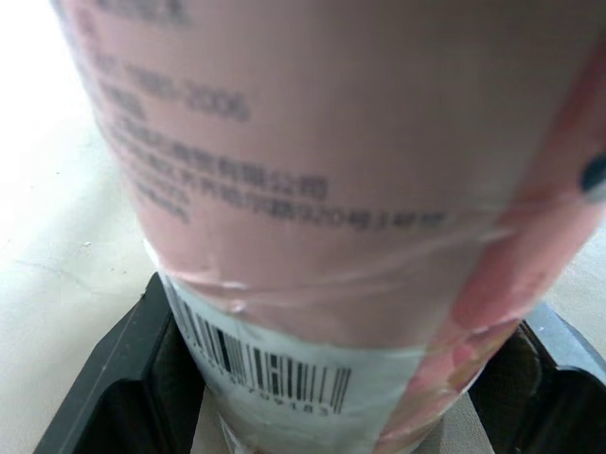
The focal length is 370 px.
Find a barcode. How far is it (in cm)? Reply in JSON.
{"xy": [270, 368], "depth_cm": 5.3}
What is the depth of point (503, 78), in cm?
3.7
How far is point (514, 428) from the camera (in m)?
0.065
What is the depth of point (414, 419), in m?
0.062
